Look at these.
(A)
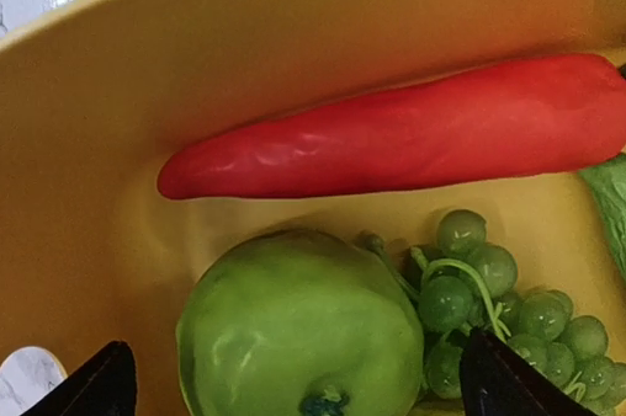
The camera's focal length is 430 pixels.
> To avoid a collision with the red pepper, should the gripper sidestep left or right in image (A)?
left
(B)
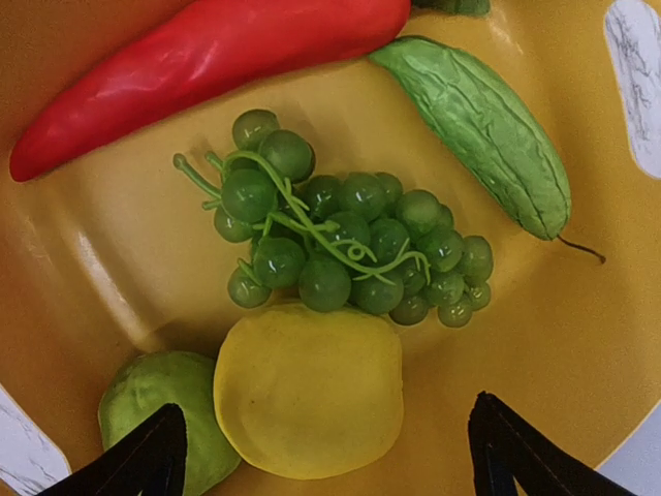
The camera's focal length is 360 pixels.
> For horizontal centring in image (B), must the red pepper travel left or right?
right
